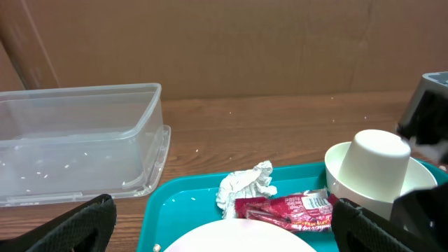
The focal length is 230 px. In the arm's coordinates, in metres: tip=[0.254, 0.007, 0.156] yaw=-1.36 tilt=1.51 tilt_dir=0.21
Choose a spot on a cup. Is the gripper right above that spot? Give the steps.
Cup: at (374, 165)
Spot straight below the gripper: below the picture
Error right in the picture ≈ 0.164 m
Error up in the picture ≈ 0.130 m
Picture right, in the arm's axes = (cos(yaw), sin(yaw)) = (cos(-1.36), sin(-1.36)) = (0.209, -0.978)
Picture up, in the arm's axes = (-sin(yaw), cos(yaw)) = (0.978, 0.209)
Move = error right × picture right + error up × picture up = 0.164 × (0.209, -0.978) + 0.130 × (0.978, 0.209) = (0.161, -0.133) m
New position = tip + move = (0.254, 0.007) + (0.161, -0.133) = (0.415, -0.126) m
Length of the move = √(0.161² + (-0.133)²) = 0.209 m
Lined up (within 0.02 m)? 0.209 ≥ 0.02, so no
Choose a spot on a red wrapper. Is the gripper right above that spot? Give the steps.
Red wrapper: at (297, 212)
Spot straight below the gripper: below the picture
Error right in the picture ≈ 0.084 m
Error up in the picture ≈ 0.119 m
Picture right, in the arm's axes = (cos(yaw), sin(yaw)) = (cos(-1.36), sin(-1.36)) = (0.209, -0.978)
Picture up, in the arm's axes = (-sin(yaw), cos(yaw)) = (0.978, 0.209)
Move = error right × picture right + error up × picture up = 0.084 × (0.209, -0.978) + 0.119 × (0.978, 0.209) = (0.134, -0.057) m
New position = tip + move = (0.254, 0.007) + (0.134, -0.057) = (0.388, -0.050) m
Length of the move = √(0.134² + (-0.057)²) = 0.146 m
Lined up (within 0.02 m)? 0.146 ≥ 0.02, so no
